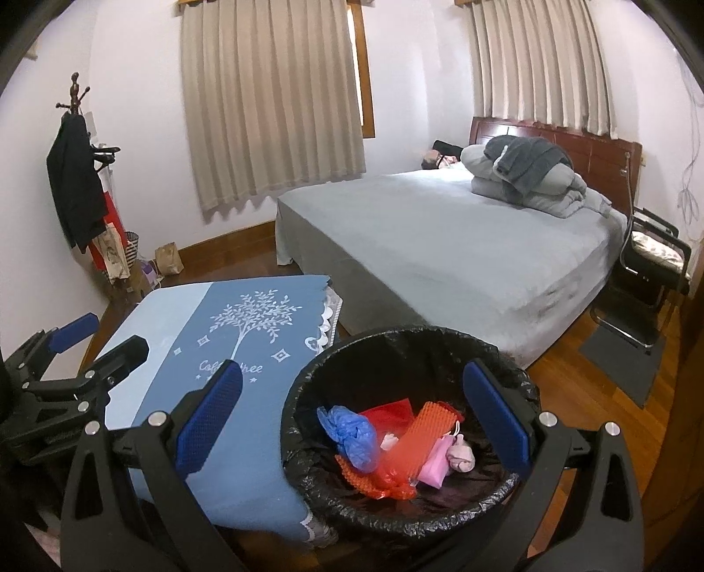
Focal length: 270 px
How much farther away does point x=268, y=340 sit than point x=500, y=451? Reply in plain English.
By about 40 cm.
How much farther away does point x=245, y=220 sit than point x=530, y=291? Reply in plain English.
By about 163 cm.
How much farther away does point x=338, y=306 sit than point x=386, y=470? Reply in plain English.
By about 32 cm.
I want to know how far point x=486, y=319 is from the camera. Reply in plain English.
Looks like 56 cm.
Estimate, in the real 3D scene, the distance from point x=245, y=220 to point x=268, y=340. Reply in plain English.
Roughly 207 cm.
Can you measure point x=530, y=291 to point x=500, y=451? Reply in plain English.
69 cm or so.
